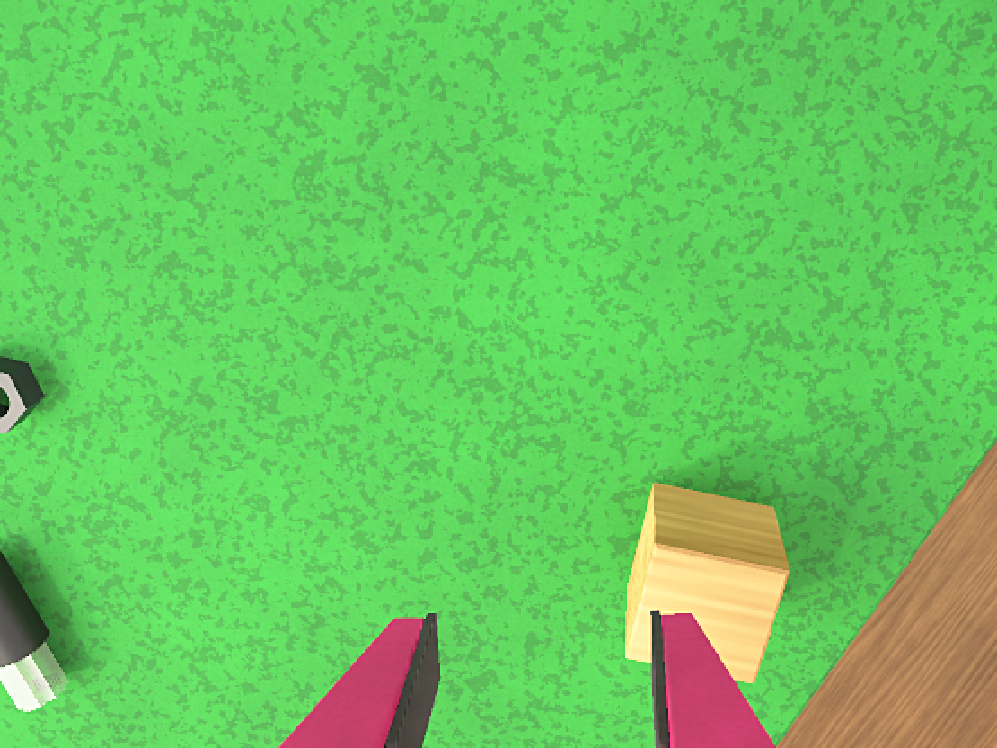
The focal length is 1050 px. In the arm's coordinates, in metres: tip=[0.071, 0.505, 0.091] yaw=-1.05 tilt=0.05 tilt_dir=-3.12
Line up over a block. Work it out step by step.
Block: at (708, 574)
Going straight down, the gripper lands at: (593, 316)
Offset right in the image ≈ 0.026 m
Offset up in the image ≈ -0.051 m
Image right, in the arm's axes = (cos(yaw), sin(yaw)) = (cos(-1.05), sin(-1.05)) = (0.498, -0.867)
Image up, in the arm's axes = (-sin(yaw), cos(yaw)) = (0.867, 0.498)
Move = offset right * image right + offset up * image up = 0.026 * (0.498, -0.867) + (-0.051) * (0.867, 0.498) = (-0.031, -0.048) m
Target = tip + move = (0.071, 0.505) + (-0.031, -0.048) = (0.040, 0.457) m
Distance to move = sqrt((-0.031)^2 + (-0.048)^2) = 0.057 m
Lined up before moving (within 0.02 m)? 0.057 >= 0.02, so no
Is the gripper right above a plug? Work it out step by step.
Plug: at (2, 628)
Going straight down, the gripper lands at: (593, 316)
Offset right in the image ≈ -0.152 m
Offset up in the image ≈ -0.079 m
Image right, in the arm's axes = (cos(yaw), sin(yaw)) = (cos(-1.05), sin(-1.05)) = (0.498, -0.867)
Image up, in the arm's axes = (-sin(yaw), cos(yaw)) = (0.867, 0.498)
Move = offset right * image right + offset up * image up = -0.152 * (0.498, -0.867) + (-0.079) * (0.867, 0.498) = (-0.144, 0.092) m
Target = tip + move = (0.071, 0.505) + (-0.144, 0.092) = (-0.073, 0.597) m
Distance to move = sqrt((-0.144)^2 + 0.092^2) = 0.171 m
Lined up (within 0.02 m)? 0.171 >= 0.02, so no
